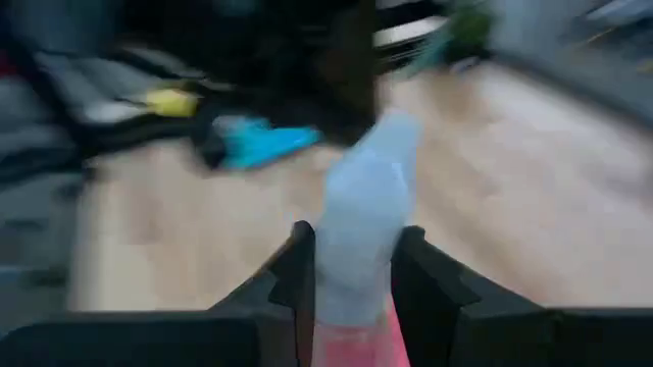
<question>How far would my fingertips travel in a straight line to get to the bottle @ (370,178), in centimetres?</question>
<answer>2.9 centimeters.</answer>
